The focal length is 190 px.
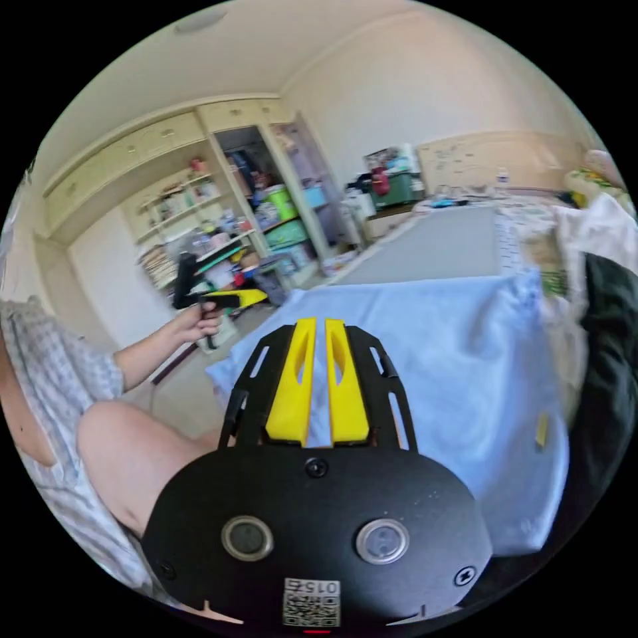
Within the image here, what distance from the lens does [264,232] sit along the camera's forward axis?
2.543 metres

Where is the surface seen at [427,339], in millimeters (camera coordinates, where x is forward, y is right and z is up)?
(273, 170, -20)

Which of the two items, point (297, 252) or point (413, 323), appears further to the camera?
point (297, 252)

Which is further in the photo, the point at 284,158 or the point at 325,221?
the point at 325,221

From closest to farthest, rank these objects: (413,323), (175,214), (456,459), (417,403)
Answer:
(456,459) → (417,403) → (413,323) → (175,214)

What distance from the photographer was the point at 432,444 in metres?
0.152

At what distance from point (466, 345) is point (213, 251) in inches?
104.92

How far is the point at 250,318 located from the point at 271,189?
77.40 inches

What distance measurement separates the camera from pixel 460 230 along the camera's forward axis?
0.661 m

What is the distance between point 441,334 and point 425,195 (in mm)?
2407

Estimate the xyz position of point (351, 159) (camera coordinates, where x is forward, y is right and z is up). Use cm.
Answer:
(209.6, 44.9, 243.5)

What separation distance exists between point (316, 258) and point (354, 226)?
3.142ft

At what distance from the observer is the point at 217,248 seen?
2.117 m

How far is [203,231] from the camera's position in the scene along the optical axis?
2.312m

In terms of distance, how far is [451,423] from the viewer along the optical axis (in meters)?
0.158

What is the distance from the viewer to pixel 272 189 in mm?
2320

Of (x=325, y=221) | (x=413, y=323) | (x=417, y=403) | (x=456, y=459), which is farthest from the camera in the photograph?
(x=325, y=221)

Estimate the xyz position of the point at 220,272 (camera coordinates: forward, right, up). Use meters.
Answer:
(2.510, -1.493, 0.801)

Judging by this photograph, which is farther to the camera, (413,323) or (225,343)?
(225,343)

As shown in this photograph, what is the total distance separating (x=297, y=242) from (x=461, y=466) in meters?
3.042

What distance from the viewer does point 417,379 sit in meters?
0.223

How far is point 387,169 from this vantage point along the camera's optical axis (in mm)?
1680

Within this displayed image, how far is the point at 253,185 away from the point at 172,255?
1536 mm
